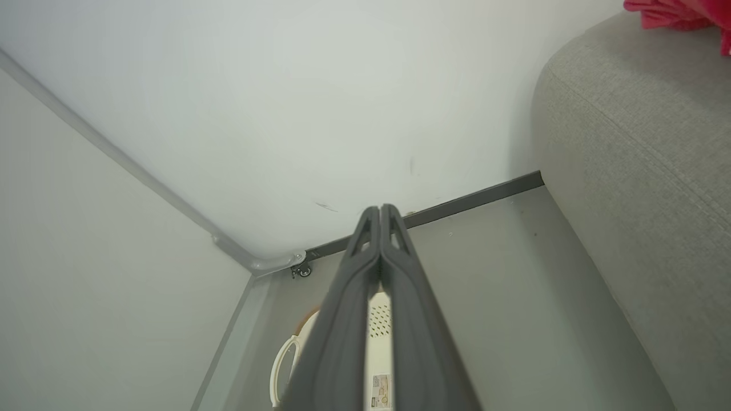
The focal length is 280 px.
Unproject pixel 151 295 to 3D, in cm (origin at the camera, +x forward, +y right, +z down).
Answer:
(62.8, -48.7, 21.2)

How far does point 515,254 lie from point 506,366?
0.211 metres

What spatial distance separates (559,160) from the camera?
0.367m

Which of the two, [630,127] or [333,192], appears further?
[333,192]

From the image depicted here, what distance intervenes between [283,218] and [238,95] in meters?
0.348

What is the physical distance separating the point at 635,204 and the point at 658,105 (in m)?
0.084

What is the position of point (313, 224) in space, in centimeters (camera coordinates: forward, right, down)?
(78.9, -14.3, 6.0)

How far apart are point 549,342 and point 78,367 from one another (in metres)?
0.821

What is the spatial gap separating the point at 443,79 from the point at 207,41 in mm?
421

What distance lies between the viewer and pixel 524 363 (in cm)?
43.0

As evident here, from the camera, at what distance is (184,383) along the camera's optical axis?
0.627 meters

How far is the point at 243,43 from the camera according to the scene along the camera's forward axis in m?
0.483

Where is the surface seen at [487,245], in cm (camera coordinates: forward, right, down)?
(60.5, 26.5, 9.2)

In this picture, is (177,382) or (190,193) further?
(190,193)

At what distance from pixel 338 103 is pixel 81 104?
22.34 inches

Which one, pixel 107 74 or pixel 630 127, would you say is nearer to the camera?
pixel 630 127

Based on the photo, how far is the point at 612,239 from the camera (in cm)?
27.5

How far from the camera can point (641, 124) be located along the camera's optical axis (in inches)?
9.13

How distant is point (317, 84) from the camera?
522 millimetres

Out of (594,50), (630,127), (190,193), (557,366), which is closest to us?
(630,127)

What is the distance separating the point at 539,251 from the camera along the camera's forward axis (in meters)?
0.535

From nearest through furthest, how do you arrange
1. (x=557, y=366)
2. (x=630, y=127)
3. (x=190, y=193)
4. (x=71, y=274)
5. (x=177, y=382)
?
(x=630, y=127) → (x=557, y=366) → (x=71, y=274) → (x=177, y=382) → (x=190, y=193)

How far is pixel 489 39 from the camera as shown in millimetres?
443
